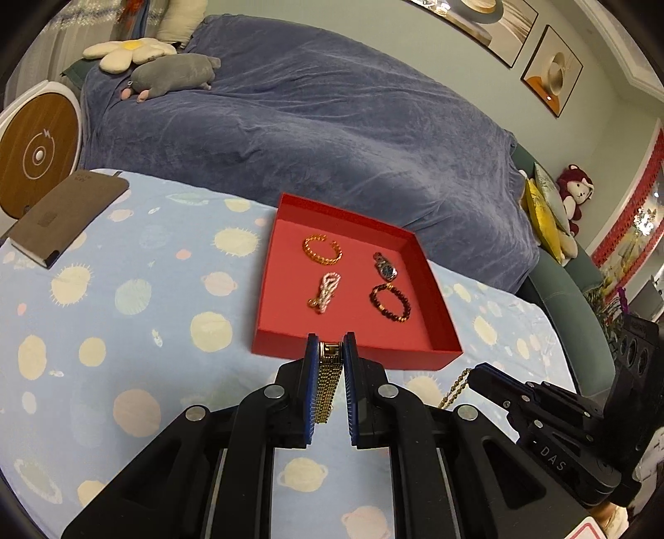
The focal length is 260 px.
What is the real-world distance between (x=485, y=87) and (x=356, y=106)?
39.20 inches

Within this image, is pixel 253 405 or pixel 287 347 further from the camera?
pixel 287 347

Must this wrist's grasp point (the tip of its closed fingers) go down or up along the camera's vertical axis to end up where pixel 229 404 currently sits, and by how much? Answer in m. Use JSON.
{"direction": "down", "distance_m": 0.076}

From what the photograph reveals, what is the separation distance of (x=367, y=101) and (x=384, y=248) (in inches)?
36.26

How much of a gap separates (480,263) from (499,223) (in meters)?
0.227

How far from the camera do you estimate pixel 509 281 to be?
3.438 ft

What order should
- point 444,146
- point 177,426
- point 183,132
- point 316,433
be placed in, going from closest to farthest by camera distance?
1. point 177,426
2. point 316,433
3. point 183,132
4. point 444,146

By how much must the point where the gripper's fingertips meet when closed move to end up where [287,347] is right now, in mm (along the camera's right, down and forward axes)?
(-42, 29, 99)

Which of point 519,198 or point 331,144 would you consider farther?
point 519,198

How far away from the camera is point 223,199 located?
38.0 centimetres

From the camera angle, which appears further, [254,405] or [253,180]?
[253,180]

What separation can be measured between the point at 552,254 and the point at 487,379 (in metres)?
1.575

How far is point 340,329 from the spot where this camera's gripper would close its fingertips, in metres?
0.172

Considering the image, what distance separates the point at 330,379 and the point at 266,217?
327 mm

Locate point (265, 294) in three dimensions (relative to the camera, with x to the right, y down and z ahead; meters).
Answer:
(-0.080, 0.018, 0.293)

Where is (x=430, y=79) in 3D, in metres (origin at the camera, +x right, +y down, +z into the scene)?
(0.554, -1.137, 1.059)

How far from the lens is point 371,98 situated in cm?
97.0

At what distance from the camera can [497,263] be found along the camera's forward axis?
998 millimetres

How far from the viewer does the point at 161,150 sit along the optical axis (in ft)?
2.151

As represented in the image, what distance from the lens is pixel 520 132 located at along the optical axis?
1.237 meters

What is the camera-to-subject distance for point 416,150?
3.488 ft

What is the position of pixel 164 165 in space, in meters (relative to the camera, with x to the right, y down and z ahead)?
(-0.588, -0.393, 0.687)

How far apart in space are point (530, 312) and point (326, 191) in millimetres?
725

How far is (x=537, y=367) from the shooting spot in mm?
407

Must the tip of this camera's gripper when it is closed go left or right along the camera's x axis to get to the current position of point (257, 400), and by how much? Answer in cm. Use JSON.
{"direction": "left", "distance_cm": 2.3}

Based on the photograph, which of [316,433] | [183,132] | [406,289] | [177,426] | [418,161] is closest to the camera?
[177,426]

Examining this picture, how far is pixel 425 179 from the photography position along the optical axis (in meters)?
0.907
